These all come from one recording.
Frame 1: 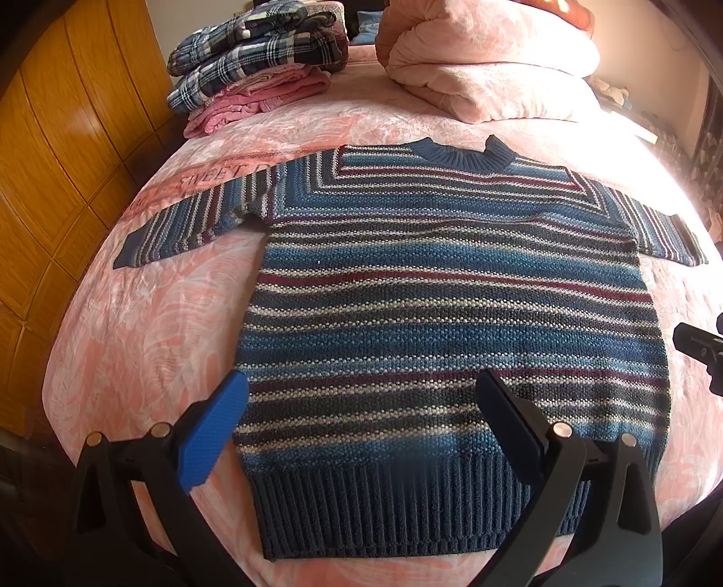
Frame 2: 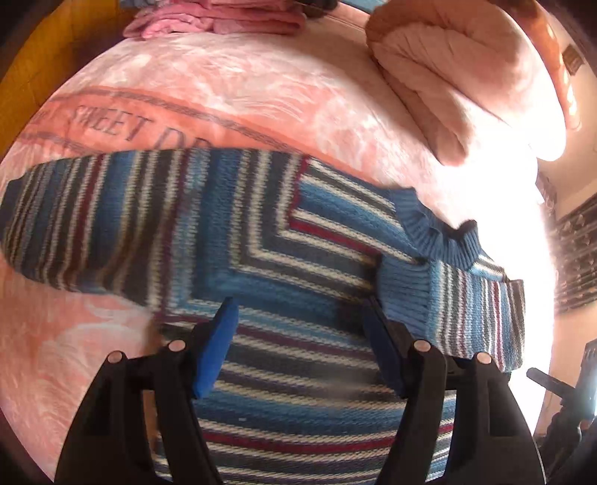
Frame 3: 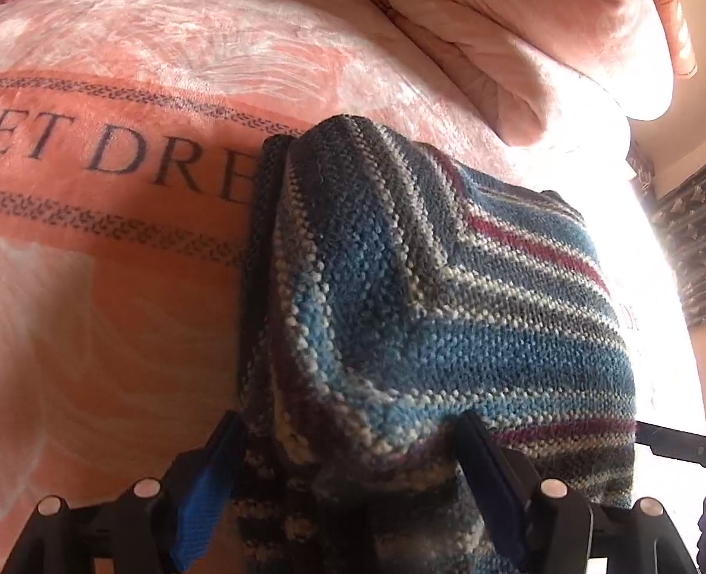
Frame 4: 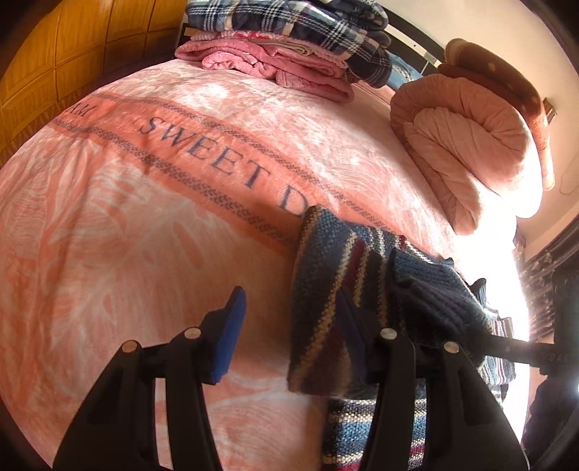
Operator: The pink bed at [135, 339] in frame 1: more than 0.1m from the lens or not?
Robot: Yes.
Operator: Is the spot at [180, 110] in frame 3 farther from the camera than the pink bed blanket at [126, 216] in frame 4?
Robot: Yes.
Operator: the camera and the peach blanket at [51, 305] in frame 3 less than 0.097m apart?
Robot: No.
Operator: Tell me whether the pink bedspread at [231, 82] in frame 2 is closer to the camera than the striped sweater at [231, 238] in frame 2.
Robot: No.
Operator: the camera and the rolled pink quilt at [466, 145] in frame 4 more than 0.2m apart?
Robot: Yes.
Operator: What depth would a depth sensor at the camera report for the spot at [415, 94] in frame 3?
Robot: 0.360m.
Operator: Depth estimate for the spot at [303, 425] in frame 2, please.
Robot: 0.149m.
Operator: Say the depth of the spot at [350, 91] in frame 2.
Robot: 0.342m.
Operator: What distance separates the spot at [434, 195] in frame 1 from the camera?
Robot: 0.336m.
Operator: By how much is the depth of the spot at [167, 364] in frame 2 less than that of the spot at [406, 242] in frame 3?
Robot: 0.071m.
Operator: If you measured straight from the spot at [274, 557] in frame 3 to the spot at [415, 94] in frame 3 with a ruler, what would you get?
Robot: 0.417m.
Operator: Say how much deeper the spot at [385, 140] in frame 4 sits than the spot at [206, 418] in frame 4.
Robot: 0.468m.
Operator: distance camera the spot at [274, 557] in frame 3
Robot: 0.110m.
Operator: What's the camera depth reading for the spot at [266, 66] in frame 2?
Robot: 0.304m.
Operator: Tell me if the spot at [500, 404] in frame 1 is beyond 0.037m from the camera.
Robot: Yes.
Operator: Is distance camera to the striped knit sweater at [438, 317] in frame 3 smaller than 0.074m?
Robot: No.
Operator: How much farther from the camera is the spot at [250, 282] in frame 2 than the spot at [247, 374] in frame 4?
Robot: 0.042m.
